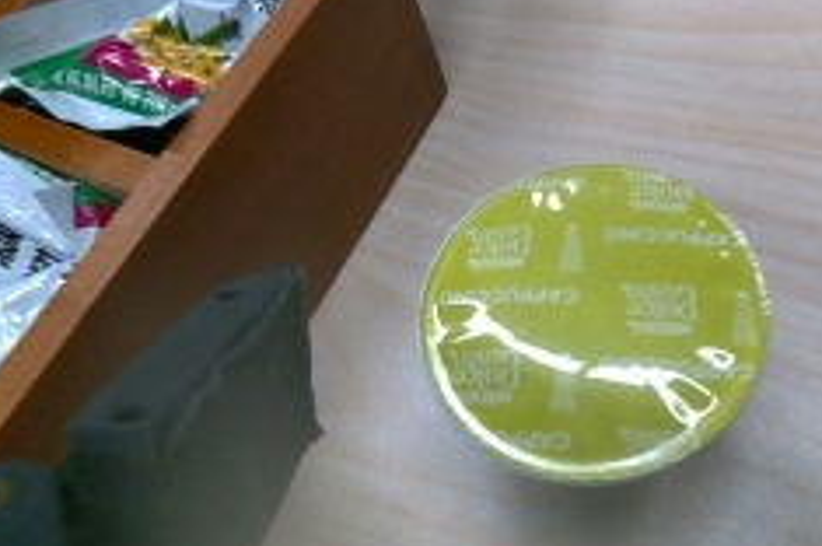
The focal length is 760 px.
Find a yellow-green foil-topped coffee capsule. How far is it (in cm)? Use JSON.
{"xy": [592, 320], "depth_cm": 11.4}
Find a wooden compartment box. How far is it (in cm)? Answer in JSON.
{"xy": [316, 127], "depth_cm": 14.6}
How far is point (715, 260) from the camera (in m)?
0.12
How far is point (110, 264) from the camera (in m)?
0.12
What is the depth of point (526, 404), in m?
0.11
